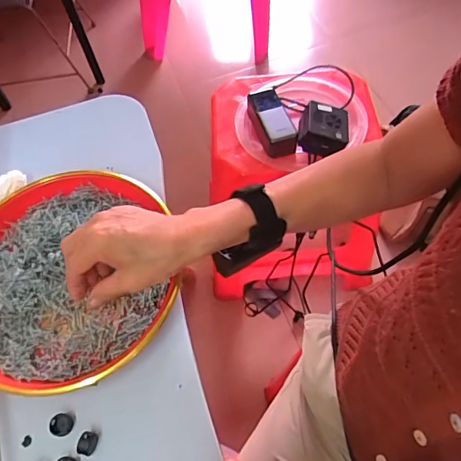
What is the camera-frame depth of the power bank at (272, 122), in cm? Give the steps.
Opposite edges: (257, 91), (287, 155)
Real span across the line of sight ≈ 12.9 cm
Span in the image = √((287 - 257)² + (155 - 91)²) = 71 px
Focal length ≈ 440 px
Distance from the camera = focal length · real span / span in the image = 440 · 12.9 / 71 = 79.9 cm
